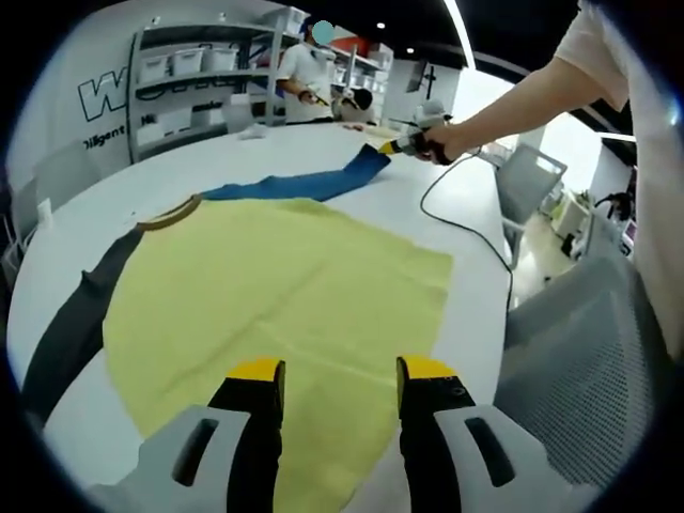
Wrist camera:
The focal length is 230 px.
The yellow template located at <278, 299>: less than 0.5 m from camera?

Yes

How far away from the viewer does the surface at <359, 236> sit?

Roughly 30.5 cm from the viewpoint.

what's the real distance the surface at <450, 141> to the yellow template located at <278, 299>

Close to 44.3 cm.

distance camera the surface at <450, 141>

About 39.7 cm.

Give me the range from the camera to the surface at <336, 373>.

The depth is 15.6 cm.

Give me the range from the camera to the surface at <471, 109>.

The camera is 385.9 cm from the surface at <471, 109>.

